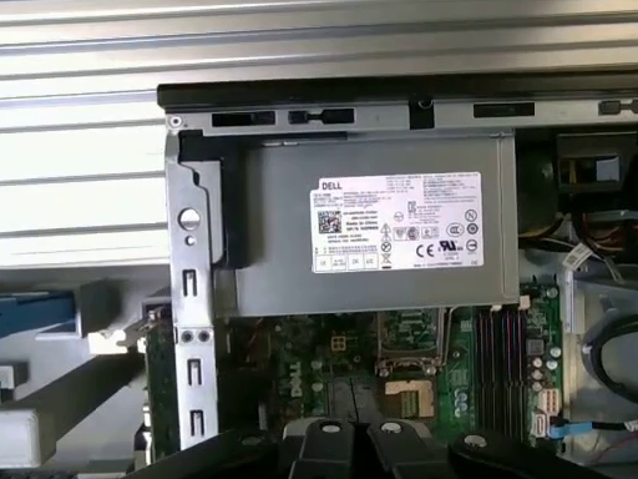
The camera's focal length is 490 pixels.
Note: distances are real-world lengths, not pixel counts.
**Distance of point (178,225) relative to point (305,4)?**
Roughly 0.246 m.

**From the camera, how far is point (146,59)?**
Roughly 0.375 m.

**Is distance camera to point (178,225) smaller than 0.1 m?**
Nope.

**Are the camera and point (47,439) less than 0.1 m apart?**
Nope.

**Check whether the distance from the camera to point (305,4) is below 0.21 m.**
Nope.

**Which one is more distant from the lens: point (122,64) or point (394,474)?**
Point (122,64).

**depth of point (138,11)**
Roughly 0.375 m.

